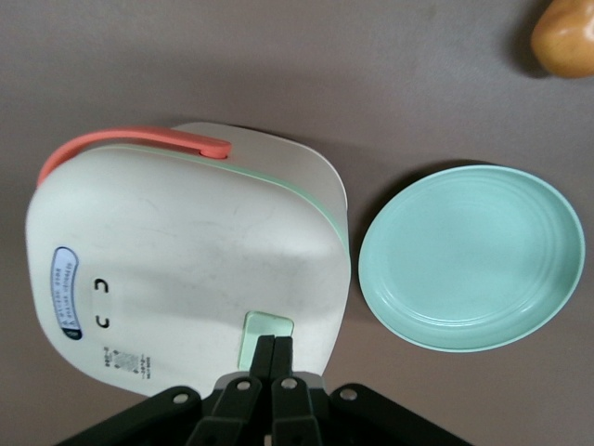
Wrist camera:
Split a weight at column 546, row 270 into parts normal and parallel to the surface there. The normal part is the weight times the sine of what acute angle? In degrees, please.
68

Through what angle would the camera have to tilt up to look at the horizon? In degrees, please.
66

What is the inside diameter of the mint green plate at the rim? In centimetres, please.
18.7

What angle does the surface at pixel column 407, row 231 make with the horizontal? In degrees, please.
7

